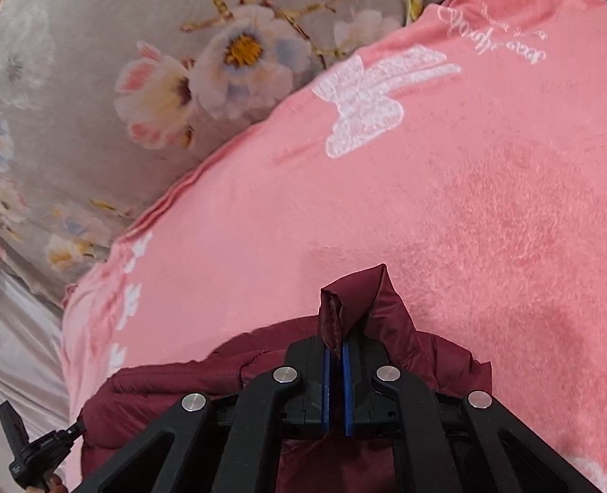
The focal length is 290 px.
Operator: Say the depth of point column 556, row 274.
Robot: about 11.8cm
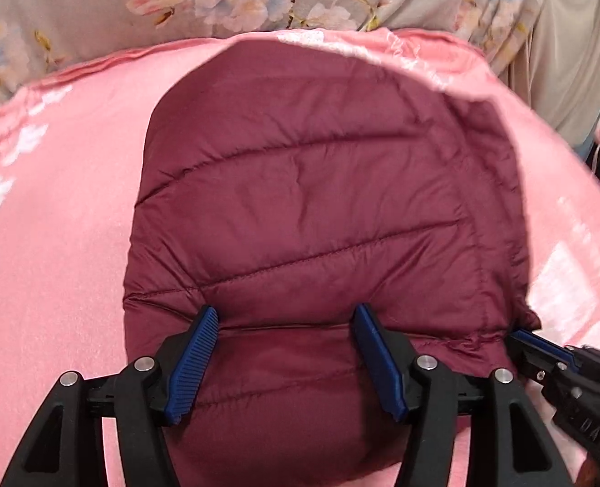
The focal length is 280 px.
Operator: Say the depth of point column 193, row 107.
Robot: about 14.7cm
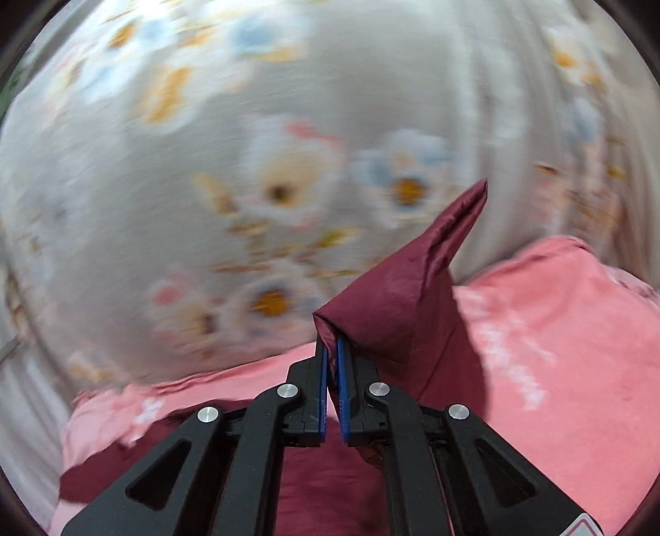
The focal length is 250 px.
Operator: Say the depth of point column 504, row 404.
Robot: about 25.9cm
